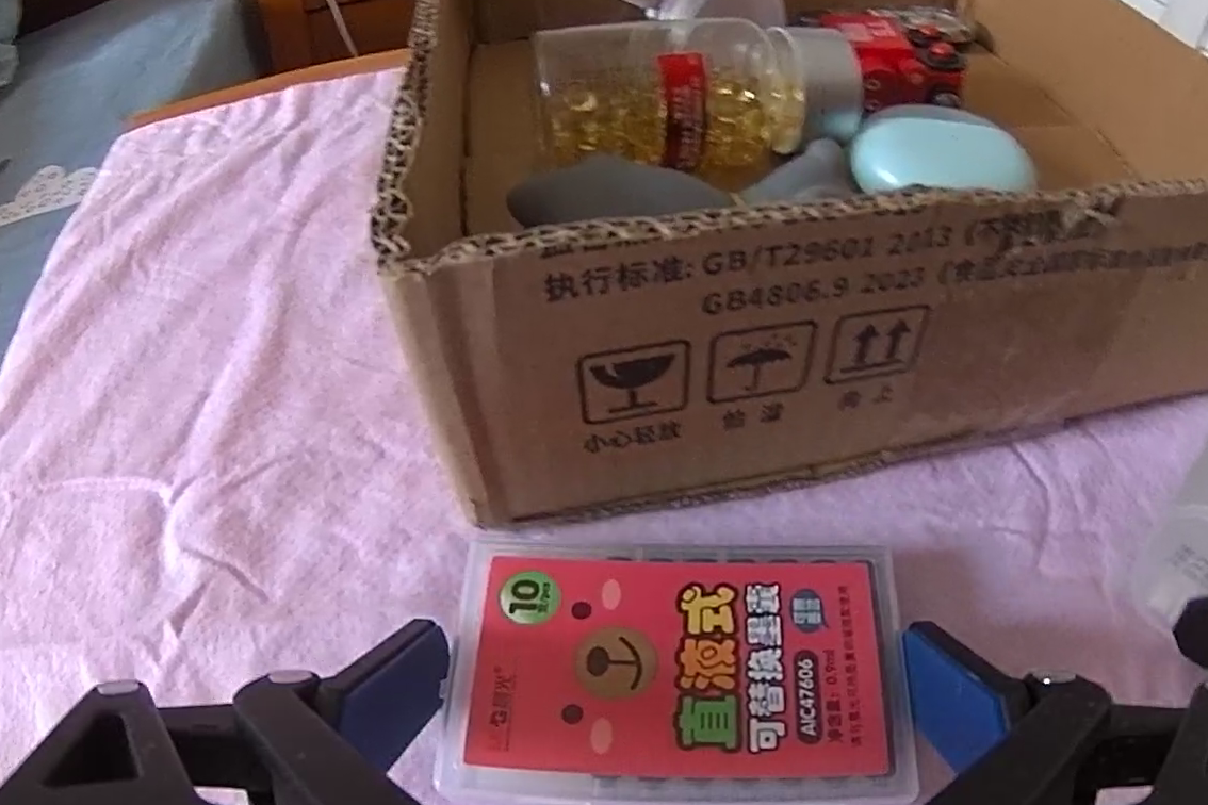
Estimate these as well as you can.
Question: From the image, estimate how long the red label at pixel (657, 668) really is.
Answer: close to 7.3 centimetres

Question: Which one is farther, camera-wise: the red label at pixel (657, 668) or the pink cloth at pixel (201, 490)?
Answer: The pink cloth, it's more distant.

